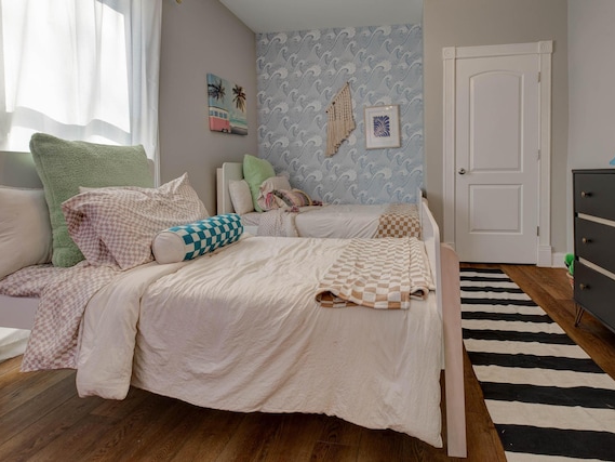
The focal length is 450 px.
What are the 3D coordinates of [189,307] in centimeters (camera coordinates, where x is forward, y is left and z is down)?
(139, 37, 24)

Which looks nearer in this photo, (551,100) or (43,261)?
(43,261)

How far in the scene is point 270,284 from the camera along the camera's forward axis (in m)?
1.46

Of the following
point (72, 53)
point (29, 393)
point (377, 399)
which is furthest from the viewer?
point (72, 53)

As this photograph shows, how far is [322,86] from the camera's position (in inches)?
190

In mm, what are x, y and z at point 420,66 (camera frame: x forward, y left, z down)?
(4626, -1175, -1702)

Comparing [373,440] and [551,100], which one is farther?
[551,100]

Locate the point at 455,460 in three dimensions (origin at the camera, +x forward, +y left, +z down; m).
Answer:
(1.31, -0.43, 0.67)

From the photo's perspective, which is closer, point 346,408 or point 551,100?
point 346,408

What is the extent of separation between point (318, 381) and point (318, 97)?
4024 mm

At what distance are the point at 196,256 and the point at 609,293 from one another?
1.82 metres

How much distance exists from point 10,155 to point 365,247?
1.56m

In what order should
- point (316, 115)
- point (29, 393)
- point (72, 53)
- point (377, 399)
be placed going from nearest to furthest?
point (377, 399), point (29, 393), point (72, 53), point (316, 115)

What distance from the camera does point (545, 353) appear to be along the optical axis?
205 centimetres

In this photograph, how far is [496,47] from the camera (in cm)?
383

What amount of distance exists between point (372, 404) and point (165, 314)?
69 centimetres

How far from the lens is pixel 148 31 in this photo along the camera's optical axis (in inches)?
111

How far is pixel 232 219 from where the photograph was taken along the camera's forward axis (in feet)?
7.39

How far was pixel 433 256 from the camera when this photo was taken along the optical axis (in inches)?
53.6

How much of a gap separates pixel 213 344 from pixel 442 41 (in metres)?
3.55

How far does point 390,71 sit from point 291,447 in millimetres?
4152

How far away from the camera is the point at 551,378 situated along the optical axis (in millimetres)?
1808

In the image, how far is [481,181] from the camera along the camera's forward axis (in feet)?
13.1
